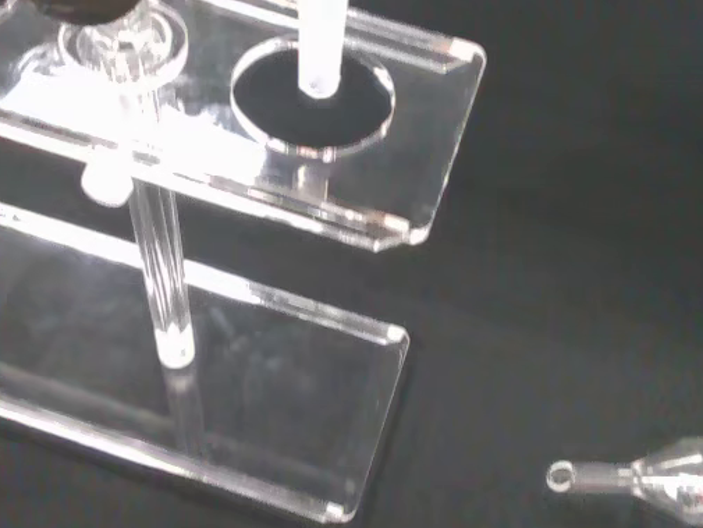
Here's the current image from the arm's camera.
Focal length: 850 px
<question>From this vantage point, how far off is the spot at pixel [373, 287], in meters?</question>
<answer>0.428m</answer>
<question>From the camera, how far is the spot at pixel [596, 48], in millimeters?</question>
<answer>548mm</answer>
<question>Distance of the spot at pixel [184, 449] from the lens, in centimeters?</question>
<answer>37.0cm</answer>
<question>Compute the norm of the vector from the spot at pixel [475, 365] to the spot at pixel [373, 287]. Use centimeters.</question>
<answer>6.4cm</answer>
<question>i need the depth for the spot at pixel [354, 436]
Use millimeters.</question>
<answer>380mm</answer>
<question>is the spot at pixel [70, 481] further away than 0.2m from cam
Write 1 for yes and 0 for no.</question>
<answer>1</answer>
